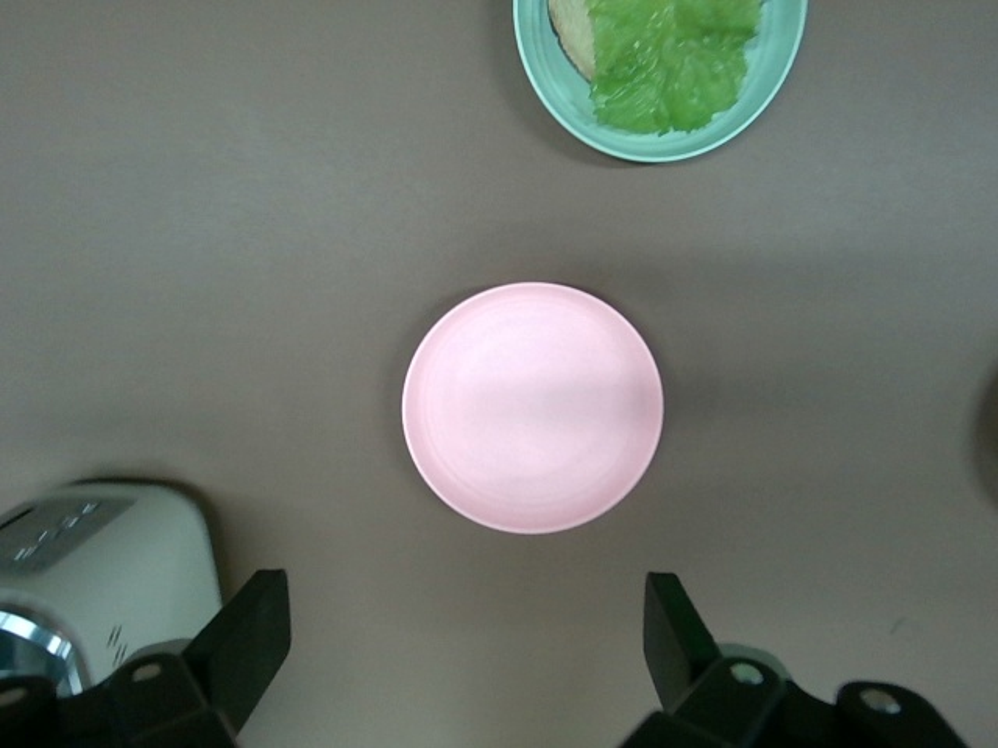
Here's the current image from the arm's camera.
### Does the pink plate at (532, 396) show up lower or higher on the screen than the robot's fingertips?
In the image, the pink plate at (532, 396) appears higher than the robot's fingertips.

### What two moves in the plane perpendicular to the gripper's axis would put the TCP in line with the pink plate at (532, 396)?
To point right at the pink plate at (532, 396), I need to shift 0.033 m right and 0.021 m up.

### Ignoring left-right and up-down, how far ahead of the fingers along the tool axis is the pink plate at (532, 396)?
The approach depth from the fingertips to the pink plate at (532, 396) is about 0.323 m.

